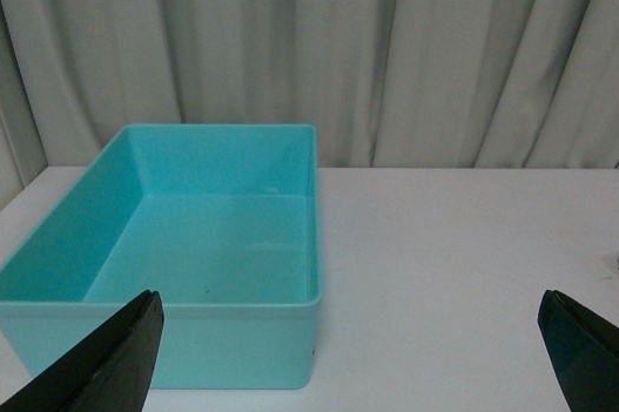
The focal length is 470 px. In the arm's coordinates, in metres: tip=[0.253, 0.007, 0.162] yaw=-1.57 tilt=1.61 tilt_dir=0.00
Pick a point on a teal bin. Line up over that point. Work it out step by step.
Teal bin: pixel (226, 346)
Spot straight below the gripper: below the image
Offset right in the image ≈ -0.057 m
Offset up in the image ≈ 0.165 m
Image right, in the arm's axes = (cos(yaw), sin(yaw)) = (cos(-1.57), sin(-1.57)) = (0.001, -1.000)
Image up, in the arm's axes = (-sin(yaw), cos(yaw)) = (1.000, 0.001)
Move = offset right × image right + offset up × image up = -0.057 × (0.001, -1.000) + 0.165 × (1.000, 0.001) = (0.165, 0.057) m
Target = tip + move = (0.253, 0.007) + (0.165, 0.057) = (0.418, 0.064) m
Distance to move = √(0.165² + 0.057²) = 0.175 m
Already lined up (within 0.02 m)? 0.175 ≥ 0.02, so no
